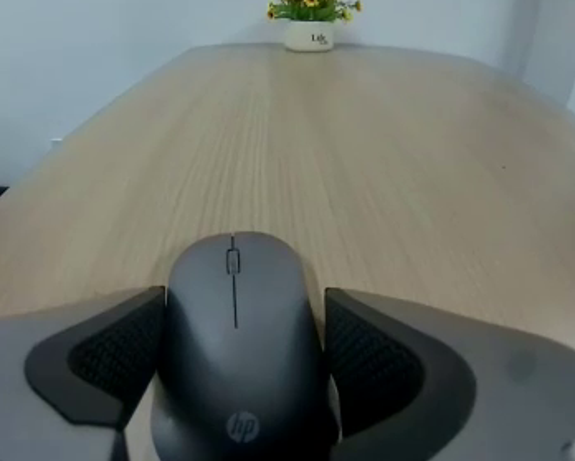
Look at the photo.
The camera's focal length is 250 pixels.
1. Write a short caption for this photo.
A gripper reaches over a pale wooden table, with a potted plant at the far end.
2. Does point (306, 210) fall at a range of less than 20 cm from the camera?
Yes
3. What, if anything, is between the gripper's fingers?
A dark grey computer mouse is between the gripper's two fingers.
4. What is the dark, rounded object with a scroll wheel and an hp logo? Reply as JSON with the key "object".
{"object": "computer mouse"}
